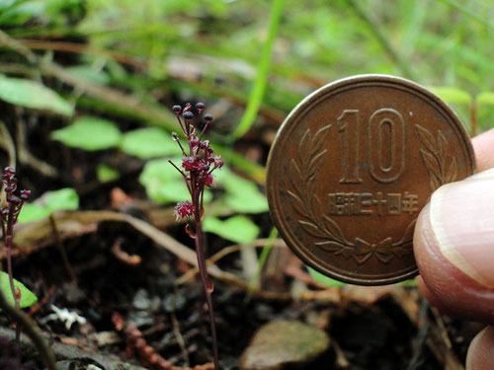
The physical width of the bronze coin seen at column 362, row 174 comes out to 24mm.
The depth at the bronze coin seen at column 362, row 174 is 61mm.
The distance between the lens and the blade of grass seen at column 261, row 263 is 73mm.
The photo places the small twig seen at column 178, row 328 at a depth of 71mm.
